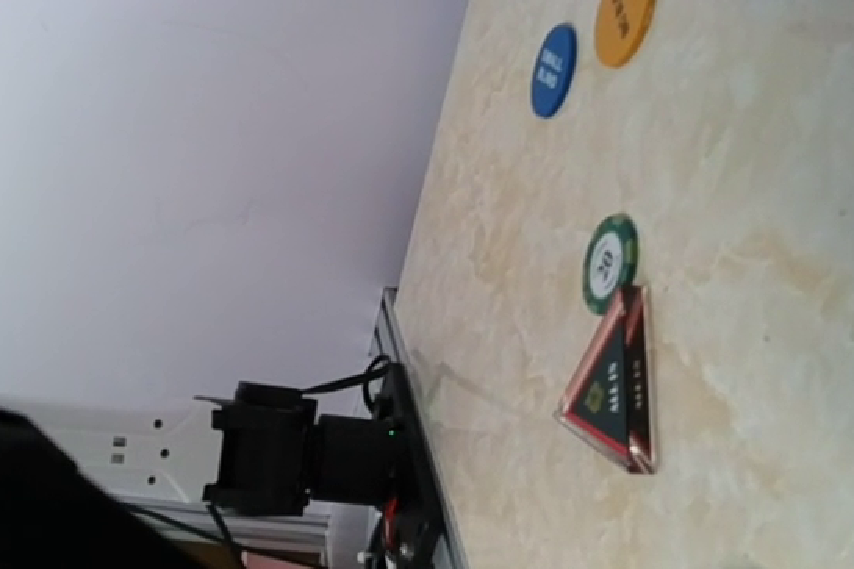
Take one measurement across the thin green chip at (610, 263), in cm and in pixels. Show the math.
Physical size ≈ 3.9 cm
Edges: (602, 313), (619, 215)
Size in pixels = √((619 - 602)² + (313 - 215)²) = 99 px
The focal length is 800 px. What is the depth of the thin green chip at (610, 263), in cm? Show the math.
Distance = focal length · physical size / size in pixels = 800 · 3.9 / 99 = 31.5 cm
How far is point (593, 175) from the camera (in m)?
0.332
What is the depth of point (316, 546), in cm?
86.6
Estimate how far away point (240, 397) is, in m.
0.532
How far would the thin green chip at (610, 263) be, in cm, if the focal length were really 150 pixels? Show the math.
Distance = focal length · physical size / size in pixels = 150 · 3.9 / 99 = 5.9 cm
